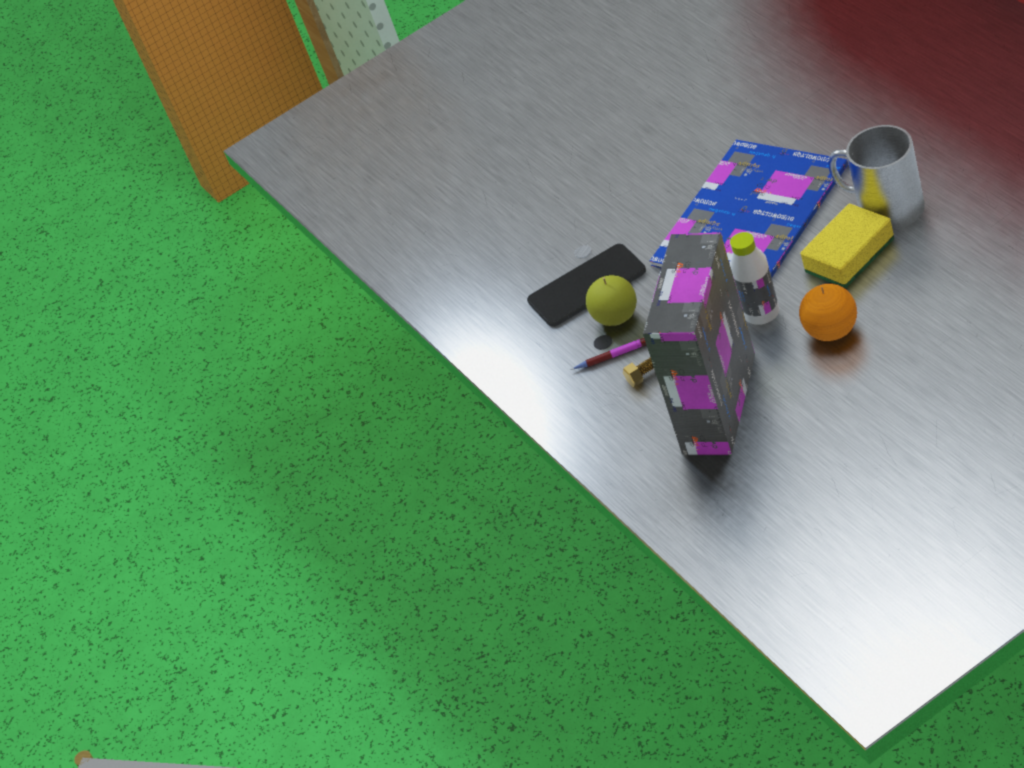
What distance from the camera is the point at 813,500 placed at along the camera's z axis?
2802 mm

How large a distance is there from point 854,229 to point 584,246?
38.1cm

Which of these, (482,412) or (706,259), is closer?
(706,259)

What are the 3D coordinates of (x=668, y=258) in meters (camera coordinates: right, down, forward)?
(0.187, -0.150, 2.847)

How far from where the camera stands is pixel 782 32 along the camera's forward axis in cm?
344.1

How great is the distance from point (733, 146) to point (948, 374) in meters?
0.550

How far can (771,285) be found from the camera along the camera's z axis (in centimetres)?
300.5

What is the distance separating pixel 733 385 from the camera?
2899mm

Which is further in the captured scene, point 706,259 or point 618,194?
point 618,194

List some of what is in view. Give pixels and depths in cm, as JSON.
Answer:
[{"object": "phone", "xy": [578, 282], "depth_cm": 317.0}, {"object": "box", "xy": [700, 343], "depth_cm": 276.7}]

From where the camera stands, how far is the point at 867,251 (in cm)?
304.0

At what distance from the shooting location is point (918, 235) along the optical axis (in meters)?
3.069

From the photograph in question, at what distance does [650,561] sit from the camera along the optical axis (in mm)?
3762

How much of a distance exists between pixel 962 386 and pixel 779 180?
47.2cm

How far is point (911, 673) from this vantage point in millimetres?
2591

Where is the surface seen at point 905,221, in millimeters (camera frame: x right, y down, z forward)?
(507, -210, 3080)

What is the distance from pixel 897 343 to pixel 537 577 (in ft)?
3.367

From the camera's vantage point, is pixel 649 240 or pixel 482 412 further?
pixel 482 412
